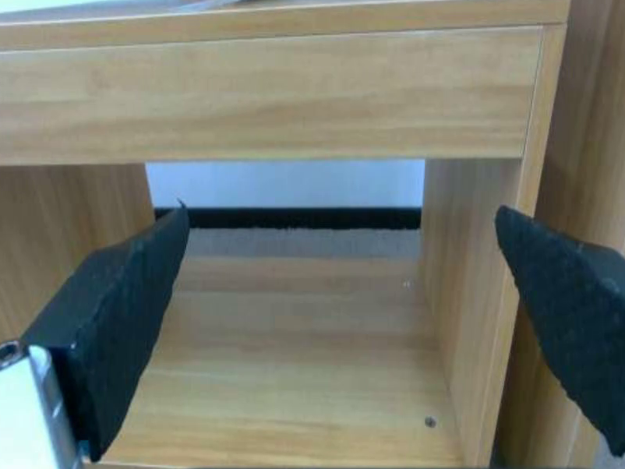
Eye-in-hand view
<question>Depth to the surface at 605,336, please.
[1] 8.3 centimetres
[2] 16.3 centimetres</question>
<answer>[1] 8.3 centimetres</answer>
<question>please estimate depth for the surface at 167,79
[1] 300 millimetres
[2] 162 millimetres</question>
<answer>[1] 300 millimetres</answer>
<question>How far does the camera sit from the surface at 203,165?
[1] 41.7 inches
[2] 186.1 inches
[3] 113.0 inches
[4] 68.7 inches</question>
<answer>[1] 41.7 inches</answer>
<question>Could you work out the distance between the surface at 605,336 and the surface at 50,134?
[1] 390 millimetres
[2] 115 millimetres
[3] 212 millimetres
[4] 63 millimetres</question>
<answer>[1] 390 millimetres</answer>
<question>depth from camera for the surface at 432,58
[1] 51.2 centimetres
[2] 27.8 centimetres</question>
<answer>[2] 27.8 centimetres</answer>
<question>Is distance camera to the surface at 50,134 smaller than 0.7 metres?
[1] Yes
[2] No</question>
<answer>[1] Yes</answer>
